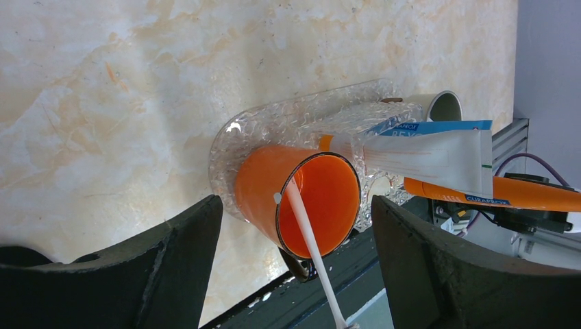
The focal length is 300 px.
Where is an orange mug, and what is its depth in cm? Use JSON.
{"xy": [321, 171], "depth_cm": 27.2}
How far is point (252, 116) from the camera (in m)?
0.285
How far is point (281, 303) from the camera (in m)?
0.345
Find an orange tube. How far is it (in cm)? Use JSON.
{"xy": [521, 195], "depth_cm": 20.4}
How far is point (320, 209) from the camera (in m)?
0.281
